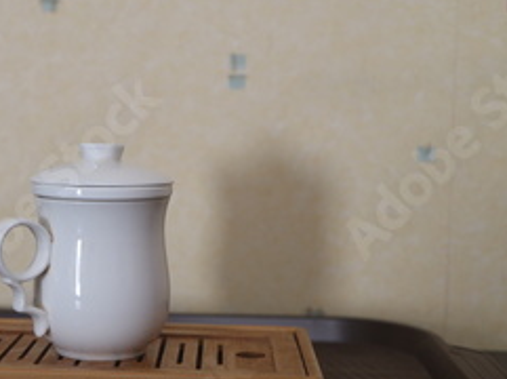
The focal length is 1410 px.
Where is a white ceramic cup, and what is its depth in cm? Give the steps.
Location: (93, 262)
Endpoints: (93, 358), (95, 146)
Size in the image = √((95 - 93)² + (358 - 146)²) = 212 px
Real size ≈ 11.7 cm
Distance = focal length × real size / size in the image = 1410 × 11.7 / 212 = 77.8 cm
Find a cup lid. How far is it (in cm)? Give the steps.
Location: (99, 177)
Endpoints: (32, 177), (171, 182)
Size in the image = √((171 - 32)² + (182 - 177)²) = 139 px
Real size ≈ 7.6 cm
Distance = focal length × real size / size in the image = 1410 × 7.6 / 139 = 77.1 cm
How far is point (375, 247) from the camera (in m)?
0.99
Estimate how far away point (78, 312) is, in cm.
77.7
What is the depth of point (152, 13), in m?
1.00
